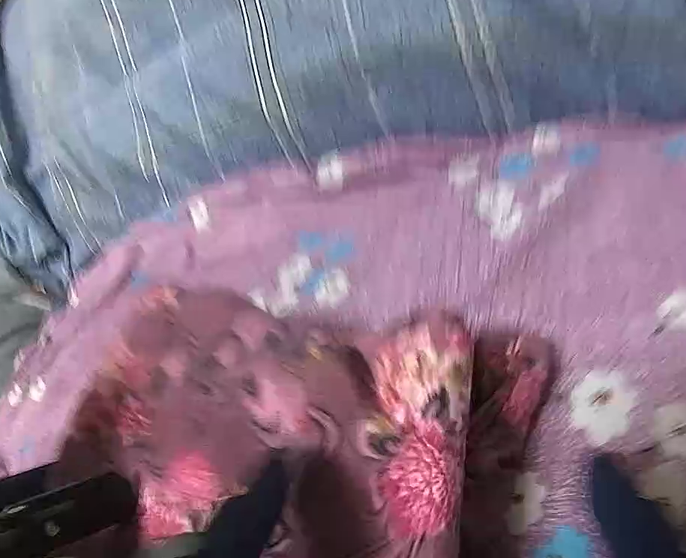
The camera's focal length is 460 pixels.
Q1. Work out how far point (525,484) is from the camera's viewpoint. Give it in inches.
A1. ~5 in

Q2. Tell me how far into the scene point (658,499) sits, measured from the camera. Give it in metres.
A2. ~0.10 m

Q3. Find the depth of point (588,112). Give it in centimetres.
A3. ~24 cm

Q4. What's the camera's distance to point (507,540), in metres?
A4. ~0.12 m

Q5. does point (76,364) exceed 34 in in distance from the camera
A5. no

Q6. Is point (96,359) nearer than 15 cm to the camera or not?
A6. no

